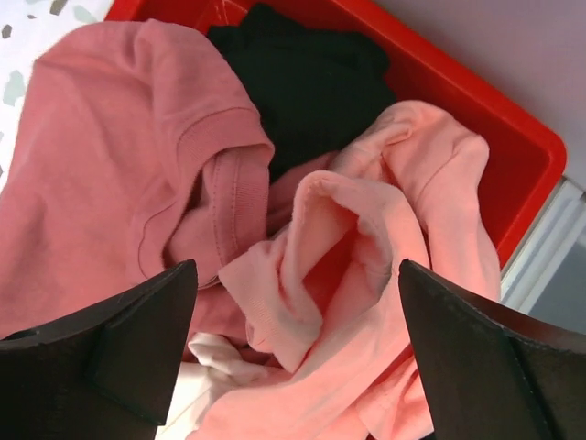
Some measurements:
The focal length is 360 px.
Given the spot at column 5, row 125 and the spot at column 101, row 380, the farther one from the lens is the spot at column 5, row 125.
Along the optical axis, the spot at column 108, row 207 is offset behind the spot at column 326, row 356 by 3 cm.
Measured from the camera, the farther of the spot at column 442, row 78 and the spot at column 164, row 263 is the spot at column 442, row 78.
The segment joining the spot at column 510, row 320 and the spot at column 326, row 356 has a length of 11 cm.
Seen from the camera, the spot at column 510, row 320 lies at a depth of 8 cm.
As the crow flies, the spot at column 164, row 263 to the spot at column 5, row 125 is 20 cm.
